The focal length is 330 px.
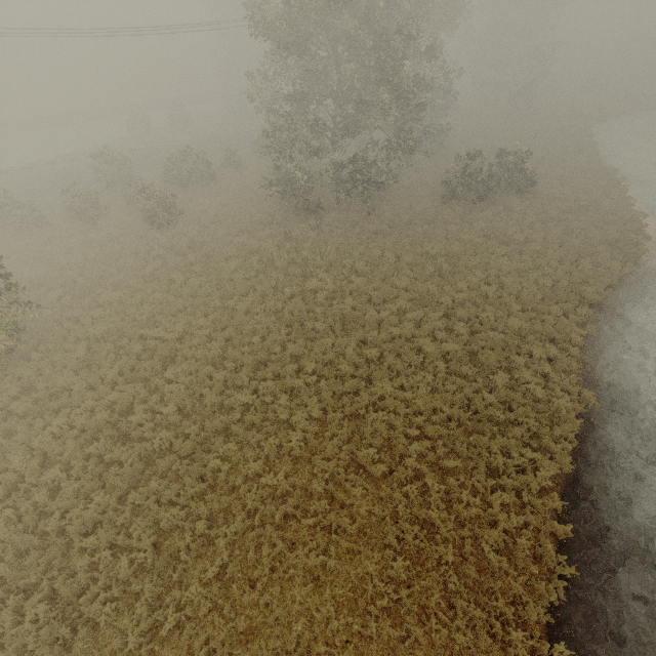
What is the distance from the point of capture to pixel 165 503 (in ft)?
34.0

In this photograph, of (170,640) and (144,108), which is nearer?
(170,640)

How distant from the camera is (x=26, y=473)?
10984 millimetres

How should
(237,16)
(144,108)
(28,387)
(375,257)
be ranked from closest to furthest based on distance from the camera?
(28,387) → (375,257) → (237,16) → (144,108)

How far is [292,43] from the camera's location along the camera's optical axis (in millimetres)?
16656

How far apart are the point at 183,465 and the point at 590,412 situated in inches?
578

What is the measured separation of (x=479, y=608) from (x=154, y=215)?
27.0m

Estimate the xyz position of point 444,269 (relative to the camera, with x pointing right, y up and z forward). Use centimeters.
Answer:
(662, 335, 1866)

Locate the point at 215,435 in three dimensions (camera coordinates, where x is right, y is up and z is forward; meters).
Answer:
(-4.08, -3.90, 11.93)

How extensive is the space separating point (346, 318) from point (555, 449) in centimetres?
932

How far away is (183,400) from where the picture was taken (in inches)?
519

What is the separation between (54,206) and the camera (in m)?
26.8

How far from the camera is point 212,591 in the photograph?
870 centimetres

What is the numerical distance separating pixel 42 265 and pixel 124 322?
9.97m

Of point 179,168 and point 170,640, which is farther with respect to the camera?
point 179,168

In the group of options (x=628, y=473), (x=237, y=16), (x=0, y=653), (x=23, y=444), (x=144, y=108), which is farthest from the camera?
(x=144, y=108)

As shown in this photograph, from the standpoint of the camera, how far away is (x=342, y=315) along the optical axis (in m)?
16.6

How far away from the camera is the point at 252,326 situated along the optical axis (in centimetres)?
1585

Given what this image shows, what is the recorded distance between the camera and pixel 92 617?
27.6 ft

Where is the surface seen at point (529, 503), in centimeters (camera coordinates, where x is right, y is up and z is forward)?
(610, -533, 994)

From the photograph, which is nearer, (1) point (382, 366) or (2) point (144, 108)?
(1) point (382, 366)

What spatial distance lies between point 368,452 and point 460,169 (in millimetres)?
22005
